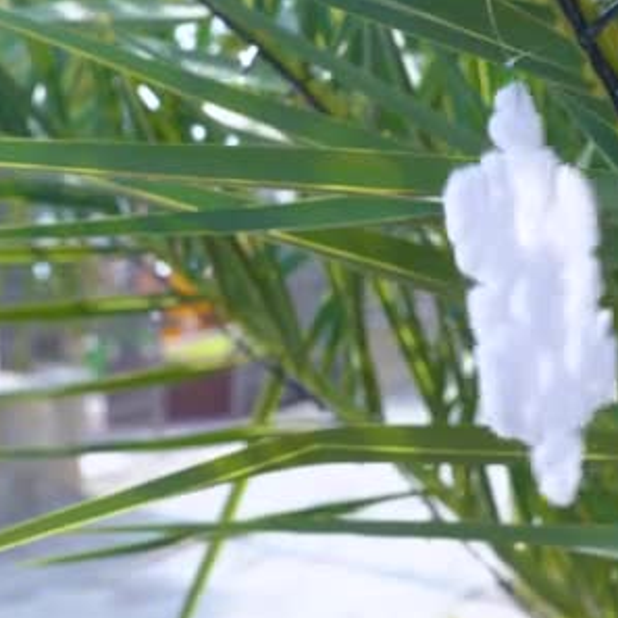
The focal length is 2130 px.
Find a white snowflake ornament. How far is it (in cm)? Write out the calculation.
Position in the image: (535, 292)
Edges: (506, 88), (564, 504)
Apparent size = sqrt((564 - 506)^2 + (504 - 88)^2) = 420 px
Real size: about 10.5 cm
Depth = focal length * real size / apparent size = 2130 * 10.5 / 420 = 53.2 cm
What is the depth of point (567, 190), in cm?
52.9
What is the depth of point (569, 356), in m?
0.526
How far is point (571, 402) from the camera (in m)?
0.530
